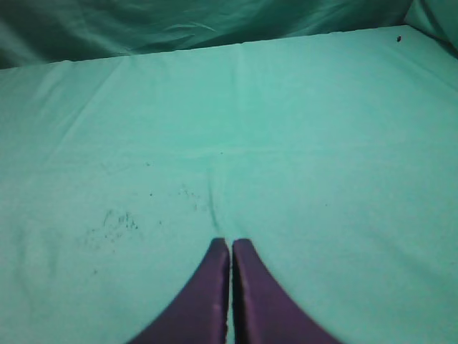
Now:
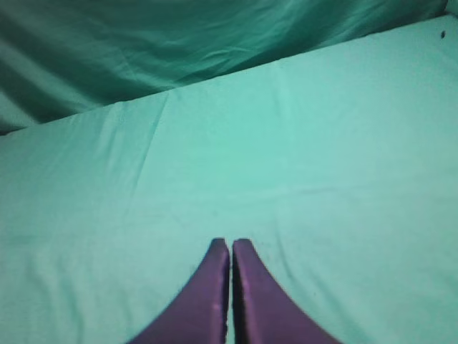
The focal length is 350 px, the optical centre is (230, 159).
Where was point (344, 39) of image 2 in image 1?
[308, 33]
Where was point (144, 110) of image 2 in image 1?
[92, 70]
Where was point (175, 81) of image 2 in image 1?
[133, 49]
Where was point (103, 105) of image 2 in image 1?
[49, 62]
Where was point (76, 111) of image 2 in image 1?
[18, 64]
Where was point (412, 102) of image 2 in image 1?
[364, 87]
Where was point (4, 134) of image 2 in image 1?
out of view
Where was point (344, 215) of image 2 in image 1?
[283, 175]
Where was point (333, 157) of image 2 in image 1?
[280, 125]
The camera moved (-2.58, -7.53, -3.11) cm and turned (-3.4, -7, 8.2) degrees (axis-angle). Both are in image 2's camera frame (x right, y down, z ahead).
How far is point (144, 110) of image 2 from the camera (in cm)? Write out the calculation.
Same point in image 1: (92, 70)
Lens distortion: small
With the camera's turn undone = (92, 70) rotated by (3.4, 7, -8.2) degrees = (125, 69)
Disparity in y = 69 - 110 = -41 px
Pixels from centre = 69 - 159 = -90 px
Depth = (focal length × move down - pixels from centre × move ahead) / disparity = (350 × (-7.53) - (-90) × (-3.11)) / (-41) = (-2635.5 - 279.9) / (-41) = -2915.4 / (-41) = 71.1 cm
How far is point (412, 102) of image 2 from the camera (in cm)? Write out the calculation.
Same point in image 1: (364, 87)
Lens distortion: small
With the camera's turn undone = (364, 87) rotated by (3.4, 7, -8.2) degrees = (404, 37)
Disparity in y = 37 - 102 = -65 px
Pixels from centre = 37 - 159 = -122 px
Depth = (focal length × move down - pixels from centre × move ahead) / disparity = (350 × (-7.53) - (-122) × (-3.11)) / (-65) = (-2635.5 - 379.42) / (-65) = -3014.92 / (-65) = 46.4 cm
